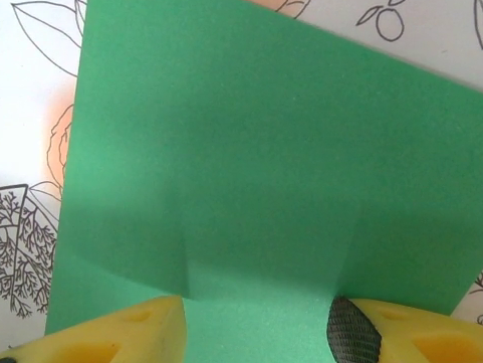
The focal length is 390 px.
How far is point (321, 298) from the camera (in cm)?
9.0
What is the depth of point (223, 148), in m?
0.09
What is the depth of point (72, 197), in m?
0.10
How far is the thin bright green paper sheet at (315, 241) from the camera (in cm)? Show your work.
Real size ~ 9.5 cm
Opposite edges: (71, 145), (459, 298)
Size in pixels = sqrt((459 - 71)**2 + (298 - 145)**2) = 417 px
Depth = focal length * real size / size in pixels = 390 * 9.5 / 417 = 8.9 cm
